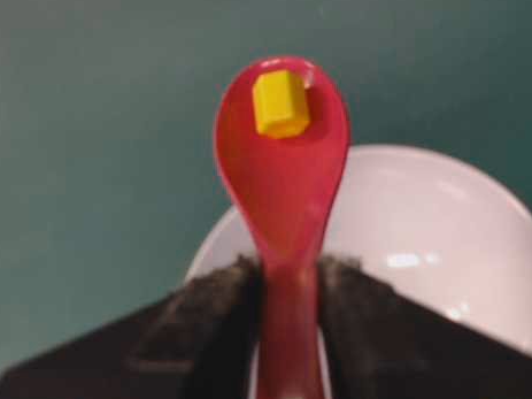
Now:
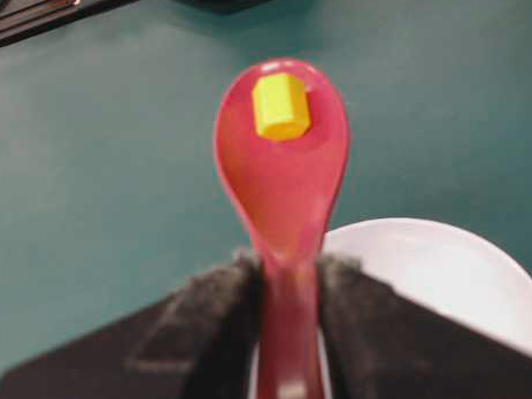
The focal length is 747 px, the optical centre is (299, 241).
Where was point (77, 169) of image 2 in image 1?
[24, 91]
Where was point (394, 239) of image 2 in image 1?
[381, 174]
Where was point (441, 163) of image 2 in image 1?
[430, 83]
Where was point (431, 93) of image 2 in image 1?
[418, 3]
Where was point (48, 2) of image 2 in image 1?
out of view
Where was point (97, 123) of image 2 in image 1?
[44, 38]
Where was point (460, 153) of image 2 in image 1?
[450, 71]
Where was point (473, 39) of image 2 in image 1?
out of view
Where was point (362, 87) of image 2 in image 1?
out of view
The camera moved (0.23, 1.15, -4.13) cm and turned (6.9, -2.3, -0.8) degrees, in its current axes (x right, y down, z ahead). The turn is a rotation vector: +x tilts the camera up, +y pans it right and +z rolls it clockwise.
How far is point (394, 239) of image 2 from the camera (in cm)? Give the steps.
In image 1: (381, 174)
Lens distortion: small
With the camera's turn undone = (381, 174) rotated by (-6.9, 2.3, 0.8) degrees = (411, 265)
Parallax in y = 265 - 239 = 26 px
Pixels from centre = 265 - 241 = 24 px
Depth = (focal length · move down - pixels from centre · move ahead) / parallax = (747 · 1.15 - 24 · (-4.13)) / 26 = (859.05 - (-99.12)) / 26 = 958.17 / 26 = 36.9 cm
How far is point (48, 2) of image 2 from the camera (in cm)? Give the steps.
In image 1: out of view, so can't triangulate
Estimated depth ≈ 67.0 cm
